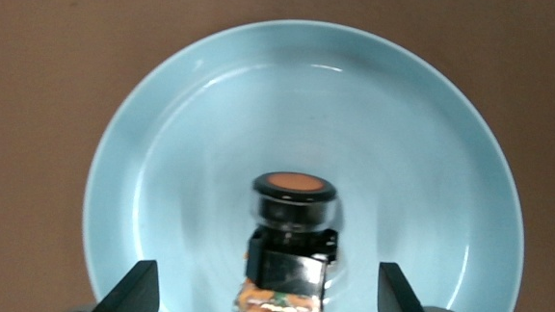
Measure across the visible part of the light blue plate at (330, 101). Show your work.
Actual span ≈ 18.1 cm
Edge pixels: (86, 195), (516, 195)
Apparent span = 516 − 86 = 430 px
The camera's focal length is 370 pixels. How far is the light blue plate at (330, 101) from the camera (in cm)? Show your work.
Depth = focal length × actual span ÷ apparent span = 370 × 18.1 ÷ 430 = 15.6 cm
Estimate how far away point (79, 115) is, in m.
0.185
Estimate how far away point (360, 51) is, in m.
0.155
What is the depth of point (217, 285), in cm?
17.7
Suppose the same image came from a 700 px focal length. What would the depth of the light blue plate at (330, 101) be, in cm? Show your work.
Depth = focal length × actual span ÷ apparent span = 700 × 18.1 ÷ 430 = 29.5 cm
